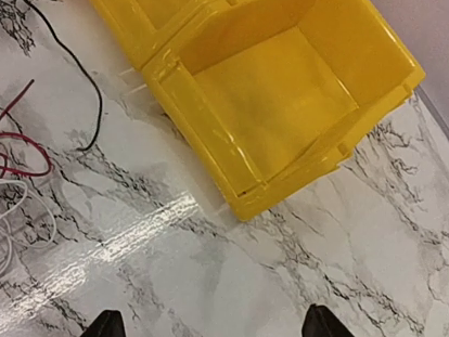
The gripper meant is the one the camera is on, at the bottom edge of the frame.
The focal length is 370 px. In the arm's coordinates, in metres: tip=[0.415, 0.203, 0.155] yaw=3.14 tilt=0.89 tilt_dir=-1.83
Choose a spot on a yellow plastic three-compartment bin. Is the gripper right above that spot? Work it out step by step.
Yellow plastic three-compartment bin: pixel (306, 70)
Going straight down, the gripper lands at: (147, 303)
Offset right in the picture ≈ 0.130 m
Offset up in the picture ≈ 0.190 m
Picture right, in the arm's axes = (cos(yaw), sin(yaw)) = (cos(3.14), sin(3.14)) = (-1.000, 0.002)
Picture up, in the arm's axes = (-sin(yaw), cos(yaw)) = (-0.002, -1.000)
Move = offset right × picture right + offset up × picture up = 0.130 × (-1.000, 0.002) + 0.190 × (-0.002, -1.000) = (-0.130, -0.190) m
New position = tip + move = (0.415, 0.203) + (-0.130, -0.190) = (0.285, 0.013) m
Length of the move = √((-0.130)² + (-0.190)²) = 0.230 m
Lined up (within 0.02 m)? 0.230 ≥ 0.02, so no
